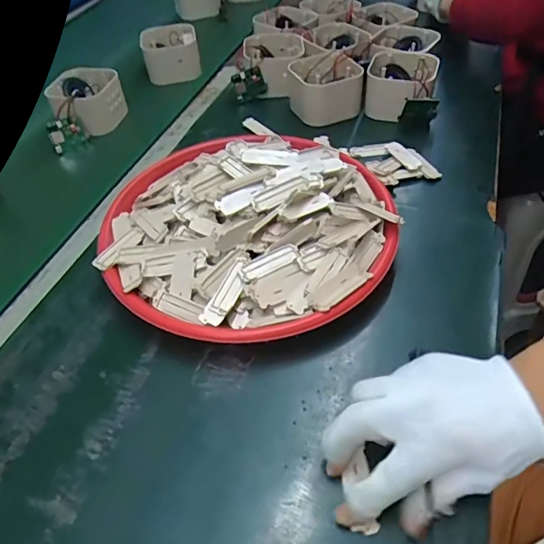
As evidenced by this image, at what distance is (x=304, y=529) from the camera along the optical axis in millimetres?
319

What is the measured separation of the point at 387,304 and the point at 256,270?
0.12 meters

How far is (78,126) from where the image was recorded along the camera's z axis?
0.66 metres

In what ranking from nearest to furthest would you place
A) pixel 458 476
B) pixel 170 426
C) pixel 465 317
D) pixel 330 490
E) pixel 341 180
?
1. pixel 458 476
2. pixel 330 490
3. pixel 170 426
4. pixel 465 317
5. pixel 341 180

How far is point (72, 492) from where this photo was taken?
0.34m

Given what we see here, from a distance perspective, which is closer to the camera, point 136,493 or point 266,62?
point 136,493

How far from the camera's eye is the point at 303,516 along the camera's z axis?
1.064 feet

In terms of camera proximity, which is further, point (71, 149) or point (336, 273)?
point (71, 149)

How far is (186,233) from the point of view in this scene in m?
0.45

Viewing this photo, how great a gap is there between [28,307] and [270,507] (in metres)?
0.29

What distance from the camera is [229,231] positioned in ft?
1.47

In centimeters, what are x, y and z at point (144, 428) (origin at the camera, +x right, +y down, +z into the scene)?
(-9.9, 12.1, 37.0)

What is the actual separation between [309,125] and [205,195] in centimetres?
25.9

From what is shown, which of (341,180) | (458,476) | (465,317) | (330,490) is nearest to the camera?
(458,476)

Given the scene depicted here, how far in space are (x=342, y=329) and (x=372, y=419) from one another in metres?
0.12

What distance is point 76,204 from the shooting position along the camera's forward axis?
2.165 feet

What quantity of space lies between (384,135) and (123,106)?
373mm

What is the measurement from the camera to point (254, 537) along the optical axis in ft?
1.04

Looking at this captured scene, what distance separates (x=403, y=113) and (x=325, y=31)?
21.7 centimetres

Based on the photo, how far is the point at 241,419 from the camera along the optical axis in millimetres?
371

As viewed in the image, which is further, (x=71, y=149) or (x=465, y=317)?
(x=71, y=149)

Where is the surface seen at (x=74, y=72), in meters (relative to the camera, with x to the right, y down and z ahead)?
(-0.290, -0.294, 0.704)

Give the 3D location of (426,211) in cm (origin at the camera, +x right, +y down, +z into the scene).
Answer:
(16.8, -6.6, 51.9)
